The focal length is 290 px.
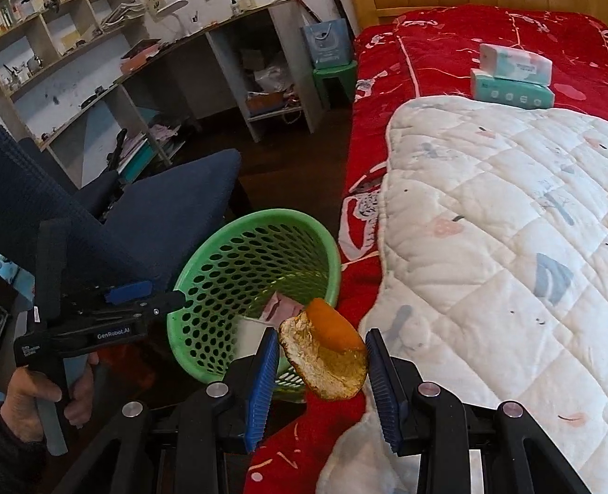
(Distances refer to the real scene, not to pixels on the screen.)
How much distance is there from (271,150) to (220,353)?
1.290m

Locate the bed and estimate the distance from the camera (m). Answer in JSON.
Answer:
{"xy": [461, 39], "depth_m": 0.675}

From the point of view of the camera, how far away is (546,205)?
201mm

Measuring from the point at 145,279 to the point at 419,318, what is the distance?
40.5cm

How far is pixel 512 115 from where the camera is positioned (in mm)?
314

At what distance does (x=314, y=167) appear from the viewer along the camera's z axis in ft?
4.273

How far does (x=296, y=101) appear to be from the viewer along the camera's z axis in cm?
140.8

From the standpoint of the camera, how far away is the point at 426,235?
0.743 feet

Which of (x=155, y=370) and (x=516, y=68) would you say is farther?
(x=155, y=370)

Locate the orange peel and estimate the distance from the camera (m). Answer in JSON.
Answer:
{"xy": [323, 358], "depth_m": 0.108}

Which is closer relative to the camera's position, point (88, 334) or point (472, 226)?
point (88, 334)

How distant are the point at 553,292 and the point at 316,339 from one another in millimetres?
183

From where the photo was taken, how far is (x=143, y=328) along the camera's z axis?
0.194 metres

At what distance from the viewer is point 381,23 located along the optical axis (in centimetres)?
117.9

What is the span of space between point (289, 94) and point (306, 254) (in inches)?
49.36

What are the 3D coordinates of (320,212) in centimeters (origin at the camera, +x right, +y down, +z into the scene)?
(6.3, -13.4, 110.8)

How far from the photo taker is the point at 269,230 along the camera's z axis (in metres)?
0.464

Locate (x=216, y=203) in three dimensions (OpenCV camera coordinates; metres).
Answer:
(-0.182, -0.091, 0.579)

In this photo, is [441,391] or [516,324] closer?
[441,391]
